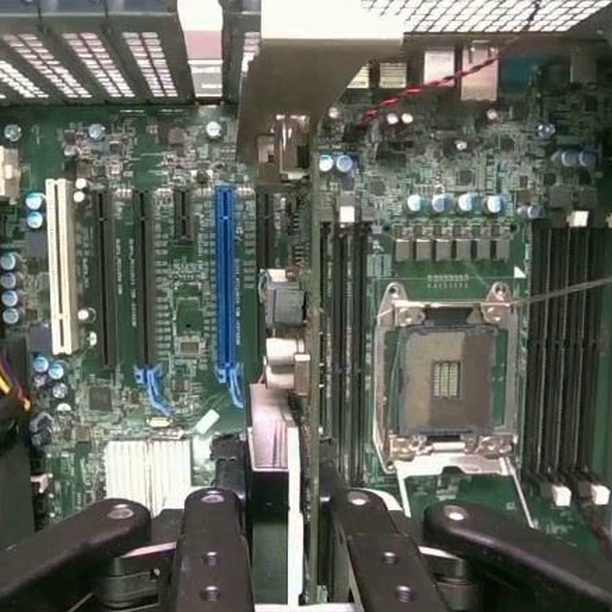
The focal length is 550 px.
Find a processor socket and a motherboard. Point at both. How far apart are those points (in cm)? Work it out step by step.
Processor socket: pixel (443, 352), depth ≈ 28.7 cm
Motherboard: pixel (141, 239), depth ≈ 27.4 cm
Gap across the image ≈ 16.6 cm
Depth gap = 28.7 − 27.4 = 1.3 cm
Total distance = √(gap across the image² + depth gap²) = √(16.6² + 1.3²) = 16.7 cm
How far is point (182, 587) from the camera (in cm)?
7.6
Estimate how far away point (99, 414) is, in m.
0.29
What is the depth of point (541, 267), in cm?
28.4
